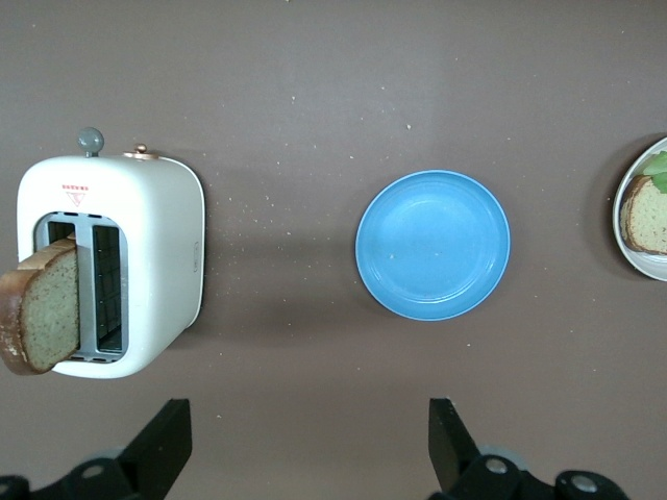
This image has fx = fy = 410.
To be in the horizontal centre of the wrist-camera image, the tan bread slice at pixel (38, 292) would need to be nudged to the right.
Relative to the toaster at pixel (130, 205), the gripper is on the right.
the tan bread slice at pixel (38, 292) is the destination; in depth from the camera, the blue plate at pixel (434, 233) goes closer
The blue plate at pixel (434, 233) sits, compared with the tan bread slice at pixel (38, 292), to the right in the photo.
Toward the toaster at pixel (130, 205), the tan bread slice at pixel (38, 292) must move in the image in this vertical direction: up.
